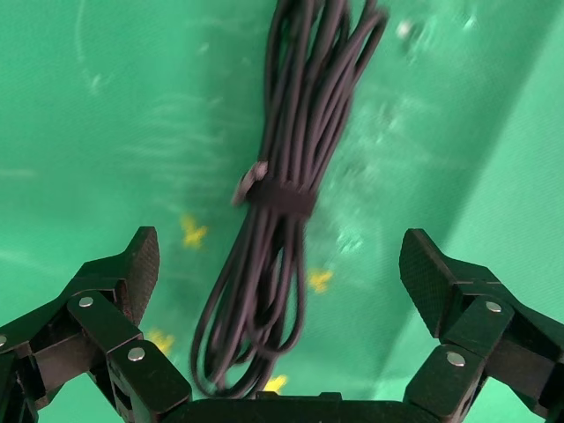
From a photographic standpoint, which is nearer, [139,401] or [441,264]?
[139,401]

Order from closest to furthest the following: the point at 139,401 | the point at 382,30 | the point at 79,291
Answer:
the point at 139,401, the point at 79,291, the point at 382,30

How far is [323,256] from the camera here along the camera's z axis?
0.602 ft

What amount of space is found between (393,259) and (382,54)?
0.303 feet

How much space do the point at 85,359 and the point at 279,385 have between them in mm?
130

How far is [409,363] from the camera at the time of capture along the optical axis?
204 millimetres

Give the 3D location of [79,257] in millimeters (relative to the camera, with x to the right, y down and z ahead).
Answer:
(-96, 22, 173)

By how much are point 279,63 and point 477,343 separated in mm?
113

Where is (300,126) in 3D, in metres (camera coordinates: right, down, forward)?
(0.007, -0.033, 0.146)

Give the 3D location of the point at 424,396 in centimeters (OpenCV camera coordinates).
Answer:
(2.7, 3.6, 7.7)

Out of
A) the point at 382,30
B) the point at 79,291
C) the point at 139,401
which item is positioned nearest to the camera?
the point at 139,401

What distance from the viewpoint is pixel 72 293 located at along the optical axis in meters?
0.10

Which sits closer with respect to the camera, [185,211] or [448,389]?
[448,389]

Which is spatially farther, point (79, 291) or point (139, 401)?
point (79, 291)

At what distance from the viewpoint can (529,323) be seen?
10.8 centimetres

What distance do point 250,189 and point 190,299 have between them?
0.07 metres

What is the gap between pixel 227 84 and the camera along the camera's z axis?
15.3cm

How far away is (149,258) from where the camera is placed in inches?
5.37

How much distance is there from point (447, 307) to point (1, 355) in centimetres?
12.4

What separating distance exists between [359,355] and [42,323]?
156 mm

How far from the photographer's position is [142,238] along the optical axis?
0.14 metres

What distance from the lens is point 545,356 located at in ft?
0.33

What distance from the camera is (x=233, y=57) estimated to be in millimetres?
150
